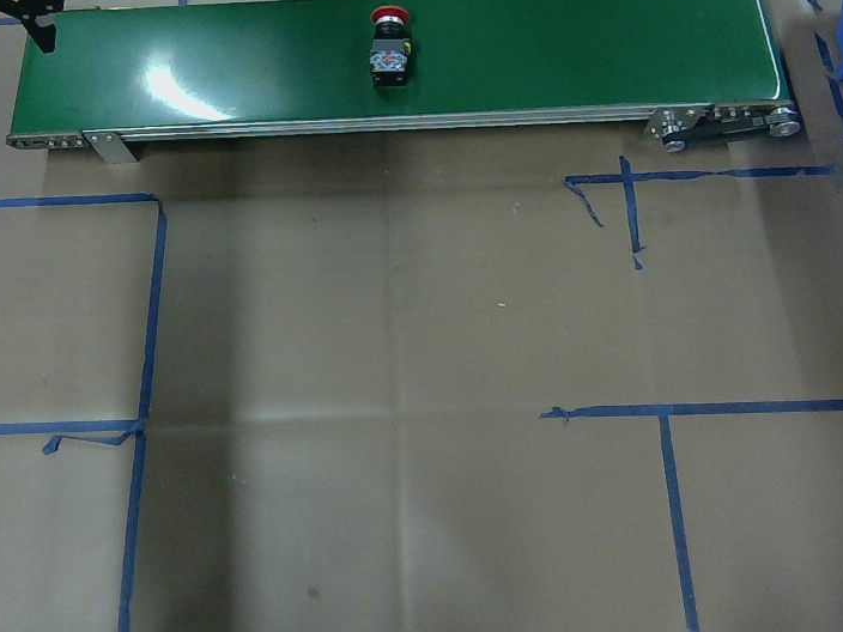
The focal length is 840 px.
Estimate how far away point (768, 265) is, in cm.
83.0
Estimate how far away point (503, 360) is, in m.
0.805
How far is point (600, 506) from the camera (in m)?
0.744
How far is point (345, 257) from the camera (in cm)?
85.8
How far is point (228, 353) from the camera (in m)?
0.823
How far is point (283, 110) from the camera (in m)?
0.851
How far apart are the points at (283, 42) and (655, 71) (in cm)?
38.5
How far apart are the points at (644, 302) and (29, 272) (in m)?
0.626
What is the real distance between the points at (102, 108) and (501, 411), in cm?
50.2
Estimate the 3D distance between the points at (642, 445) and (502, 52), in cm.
40.8
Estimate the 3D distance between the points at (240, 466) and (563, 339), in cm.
32.9
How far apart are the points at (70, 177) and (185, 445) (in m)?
0.323
